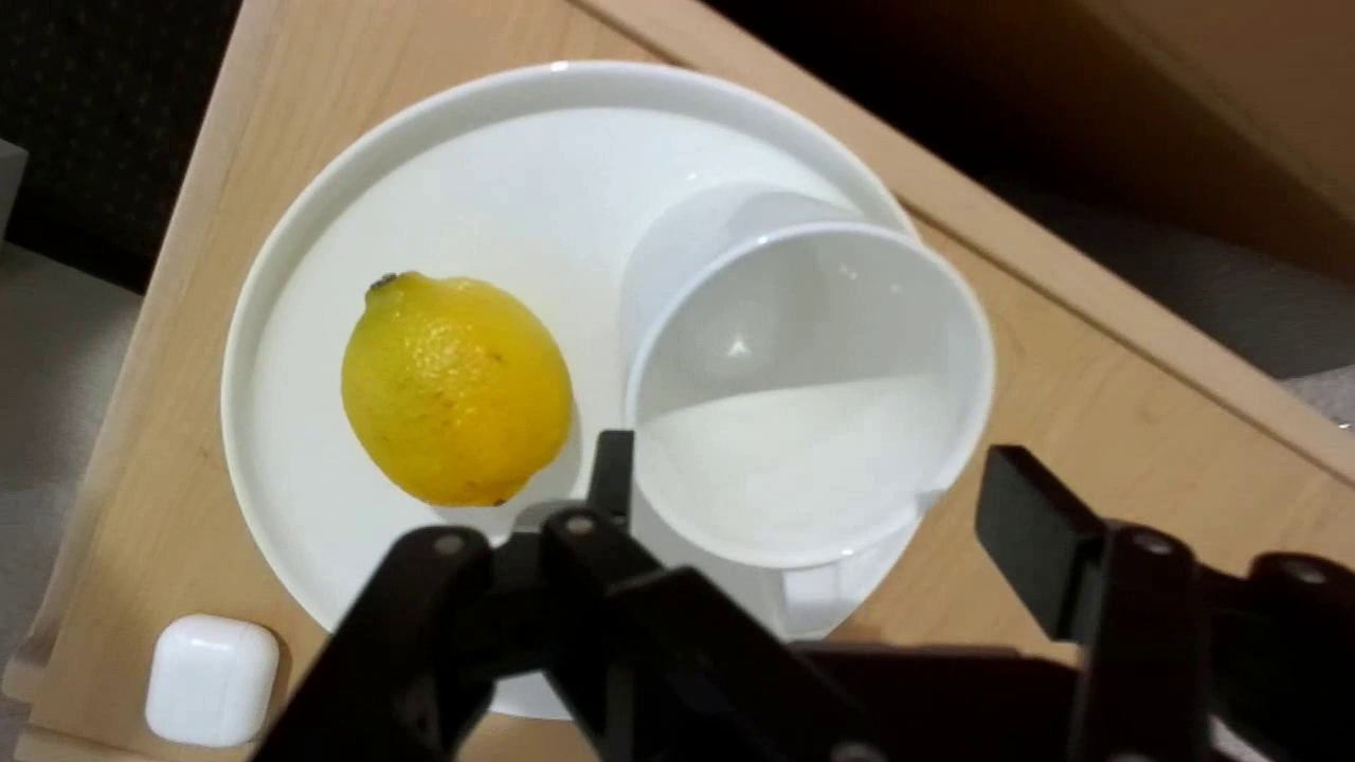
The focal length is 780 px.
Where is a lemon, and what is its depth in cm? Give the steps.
Location: (455, 393)
Edge pixels: (342, 389), (572, 389)
Apparent size = 572 - 342 = 230 px
Physical size ≈ 6.7 cm
Depth = focal length * physical size / apparent size = 780 * 6.7 / 230 = 22.7 cm
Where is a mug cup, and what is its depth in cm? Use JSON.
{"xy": [741, 307], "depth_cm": 26.0}
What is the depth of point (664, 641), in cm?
8.7
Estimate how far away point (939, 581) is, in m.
0.35
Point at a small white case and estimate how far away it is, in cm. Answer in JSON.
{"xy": [211, 678], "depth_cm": 30.9}
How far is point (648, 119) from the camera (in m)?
0.24
